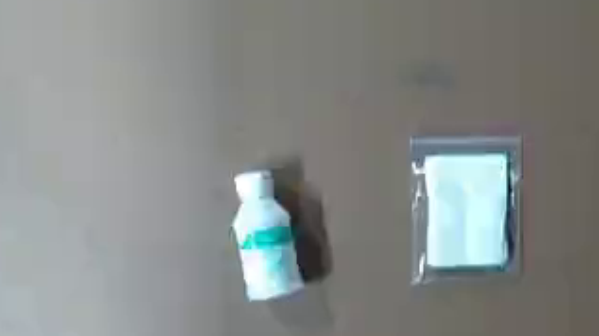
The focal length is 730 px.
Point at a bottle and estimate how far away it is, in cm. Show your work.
Position in the image: (263, 223)
Opposite edges: (251, 173), (277, 297)
Apparent span = √((277 − 251)² + (297 − 173)²) = 127 px
True span ≈ 10.0 cm
Distance = focal length × true span / apparent span = 730 × 10.0 / 127 = 57.5 cm
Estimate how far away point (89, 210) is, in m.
0.62
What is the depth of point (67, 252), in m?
0.62
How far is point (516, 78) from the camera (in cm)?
58.6
